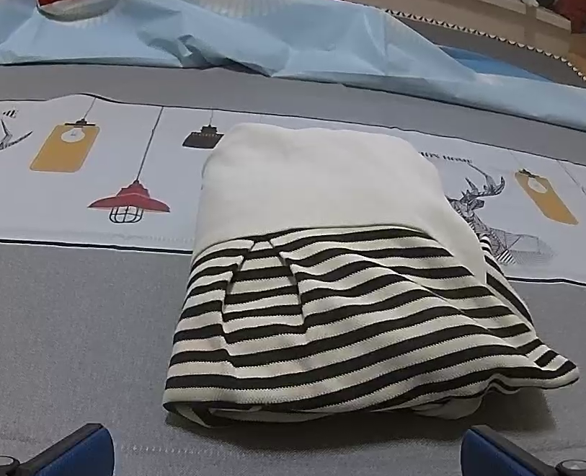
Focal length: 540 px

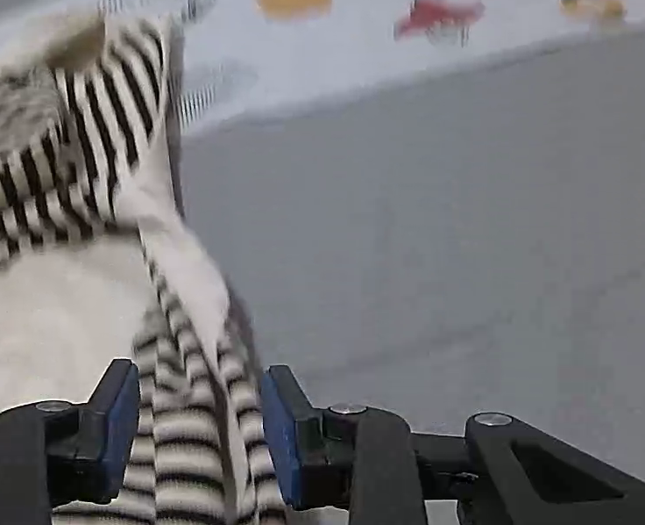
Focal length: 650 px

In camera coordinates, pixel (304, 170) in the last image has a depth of 40.4 centimetres.
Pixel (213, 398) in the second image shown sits 28.0 centimetres from the camera.
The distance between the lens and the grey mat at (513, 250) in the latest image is 34.6 centimetres.
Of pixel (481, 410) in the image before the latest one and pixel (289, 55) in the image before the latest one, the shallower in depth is pixel (481, 410) in the image before the latest one.
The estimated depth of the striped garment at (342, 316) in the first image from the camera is 31.8 centimetres.
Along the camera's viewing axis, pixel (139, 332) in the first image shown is 37.7 centimetres out.
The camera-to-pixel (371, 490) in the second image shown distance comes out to 7.6 centimetres.
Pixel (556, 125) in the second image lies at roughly 40.2 centimetres from the camera.
